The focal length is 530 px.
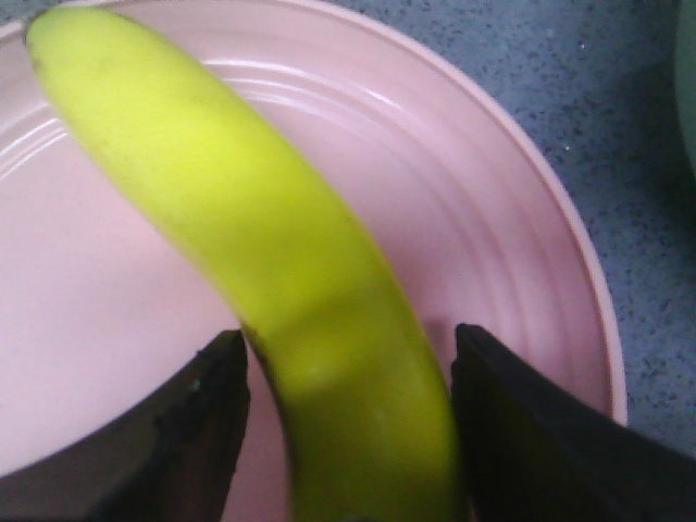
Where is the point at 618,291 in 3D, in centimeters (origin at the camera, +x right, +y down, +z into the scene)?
(7.7, 1.5, 15.4)

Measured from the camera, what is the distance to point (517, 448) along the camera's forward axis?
0.082 m

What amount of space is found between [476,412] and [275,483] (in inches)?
2.27

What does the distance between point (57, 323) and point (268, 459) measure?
0.214ft

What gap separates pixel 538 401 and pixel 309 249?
0.048 metres

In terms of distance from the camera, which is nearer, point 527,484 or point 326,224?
point 527,484

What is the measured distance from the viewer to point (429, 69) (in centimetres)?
15.6

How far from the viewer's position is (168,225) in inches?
4.42

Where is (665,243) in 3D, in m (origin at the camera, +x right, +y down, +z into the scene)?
(0.093, 0.001, 0.160)

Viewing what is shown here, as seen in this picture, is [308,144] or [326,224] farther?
[308,144]

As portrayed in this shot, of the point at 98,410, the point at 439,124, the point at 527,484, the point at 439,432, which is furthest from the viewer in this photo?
the point at 439,124

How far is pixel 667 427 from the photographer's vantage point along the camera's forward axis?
0.142 metres

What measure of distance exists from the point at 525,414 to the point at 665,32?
0.551 feet

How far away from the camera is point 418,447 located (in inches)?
3.86

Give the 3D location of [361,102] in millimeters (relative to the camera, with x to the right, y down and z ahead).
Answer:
(4, -41, 162)

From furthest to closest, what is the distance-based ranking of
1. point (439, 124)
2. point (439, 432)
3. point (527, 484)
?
point (439, 124), point (439, 432), point (527, 484)

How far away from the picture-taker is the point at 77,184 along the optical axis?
153 mm

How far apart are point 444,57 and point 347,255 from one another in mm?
104

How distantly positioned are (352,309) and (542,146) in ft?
0.328

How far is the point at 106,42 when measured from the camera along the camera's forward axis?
0.118 meters

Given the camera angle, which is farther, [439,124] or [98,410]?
[439,124]

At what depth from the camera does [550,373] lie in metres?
0.137

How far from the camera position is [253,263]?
0.105 m
